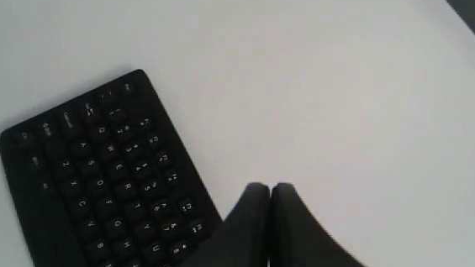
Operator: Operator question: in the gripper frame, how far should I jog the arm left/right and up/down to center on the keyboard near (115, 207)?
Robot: Move the gripper 122 mm left and 115 mm down.
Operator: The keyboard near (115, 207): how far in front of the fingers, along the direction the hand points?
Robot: Roughly 196 mm.
